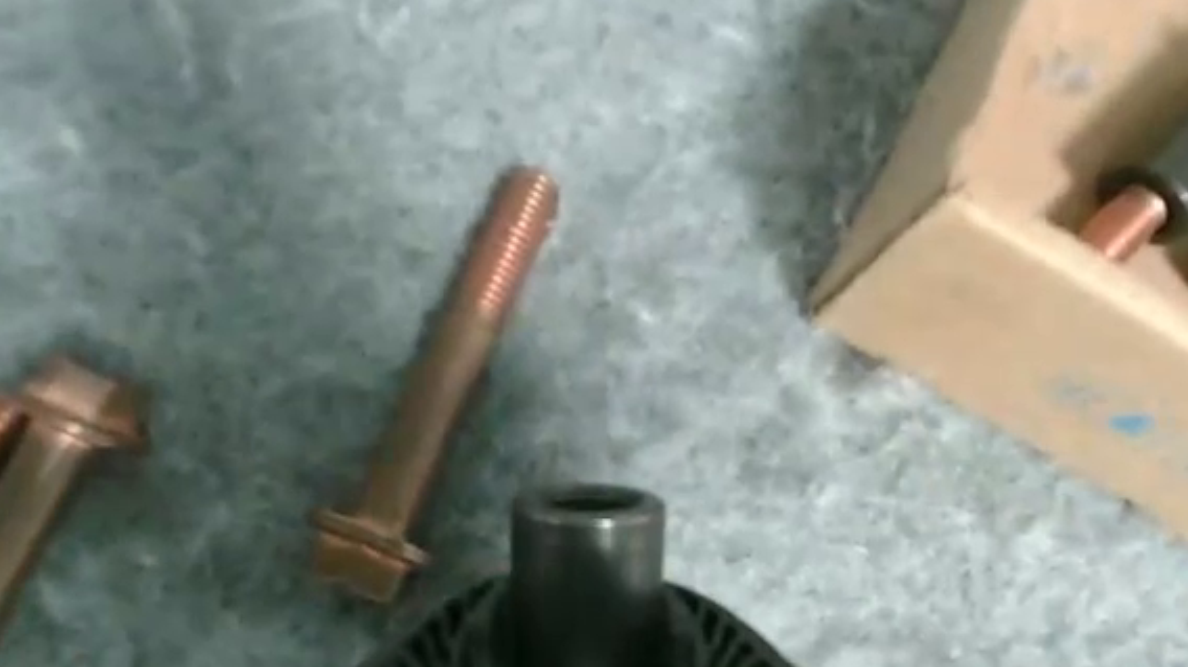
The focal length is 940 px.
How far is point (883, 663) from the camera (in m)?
0.15
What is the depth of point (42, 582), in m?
0.14
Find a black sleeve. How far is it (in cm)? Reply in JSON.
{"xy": [586, 649], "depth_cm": 11.0}
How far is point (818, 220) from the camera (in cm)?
16.6
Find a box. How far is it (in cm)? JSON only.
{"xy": [1082, 398], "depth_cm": 13.9}
